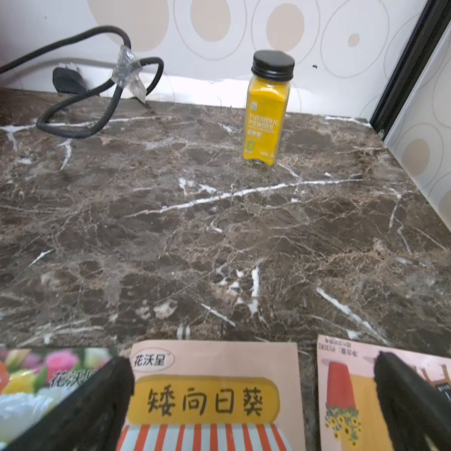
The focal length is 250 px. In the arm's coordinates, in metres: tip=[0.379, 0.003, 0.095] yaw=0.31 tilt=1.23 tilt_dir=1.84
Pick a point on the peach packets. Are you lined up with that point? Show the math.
Peach packets: at (213, 390)
Going straight down, the gripper lands at: (236, 411)
Gap right in the image ≈ -0.015 m
Gap up in the image ≈ 0.009 m
Image right, in the arm's axes = (cos(yaw), sin(yaw)) = (cos(0.31), sin(0.31)) = (0.952, 0.305)
Image up, in the arm's axes = (-sin(yaw), cos(yaw)) = (-0.305, 0.952)
Move = gap right · image right + gap up · image up = -0.015 · (0.952, 0.305) + 0.009 · (-0.305, 0.952) = (-0.017, 0.004) m
Target = tip + move = (0.379, 0.003) + (-0.017, 0.004) = (0.362, 0.007) m
Distance to move = √((-0.017)² + 0.004²) = 0.017 m
Lined up (within 0.02 m)? 0.017 < 0.02, so yes
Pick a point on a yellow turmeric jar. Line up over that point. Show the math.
Yellow turmeric jar: at (266, 112)
Going straight down, the gripper lands at: (236, 411)
Gap right in the image ≈ 0.015 m
Gap up in the image ≈ 0.234 m
Image right, in the arm's axes = (cos(yaw), sin(yaw)) = (cos(0.31), sin(0.31)) = (0.952, 0.305)
Image up, in the arm's axes = (-sin(yaw), cos(yaw)) = (-0.305, 0.952)
Move = gap right · image right + gap up · image up = 0.015 · (0.952, 0.305) + 0.234 · (-0.305, 0.952) = (-0.057, 0.227) m
Target = tip + move = (0.379, 0.003) + (-0.057, 0.227) = (0.322, 0.230) m
Distance to move = √((-0.057)² + 0.227²) = 0.234 m
Lined up already (within 0.02 m)? 0.234 ≥ 0.02, so no
